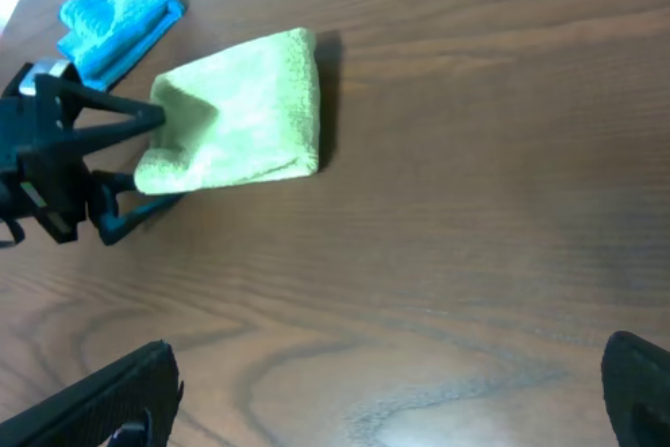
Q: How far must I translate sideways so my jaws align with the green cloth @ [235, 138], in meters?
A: left: 0.104 m
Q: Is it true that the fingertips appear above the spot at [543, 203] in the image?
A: no
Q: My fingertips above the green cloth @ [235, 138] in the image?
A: no
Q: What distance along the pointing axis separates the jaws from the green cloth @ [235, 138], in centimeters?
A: about 23.2 cm
